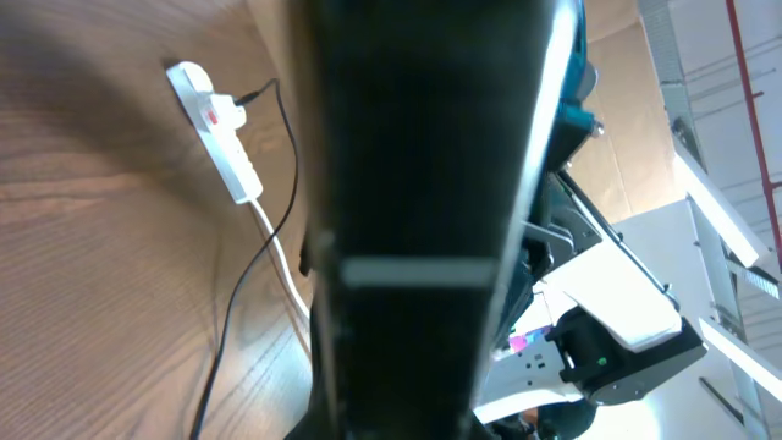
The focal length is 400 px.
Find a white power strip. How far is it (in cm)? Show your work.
Position in the image: (215, 115)
Endpoints: (188, 62), (260, 194)
Span in the image = √((260 − 188)² + (194 − 62)²) = 150 px
True span ≈ 20.7 cm
Distance = focal length × true span ÷ span in the image = 400 × 20.7 ÷ 150 = 55.2 cm
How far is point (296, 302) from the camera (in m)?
0.65
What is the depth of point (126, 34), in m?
0.49
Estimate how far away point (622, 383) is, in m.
0.37
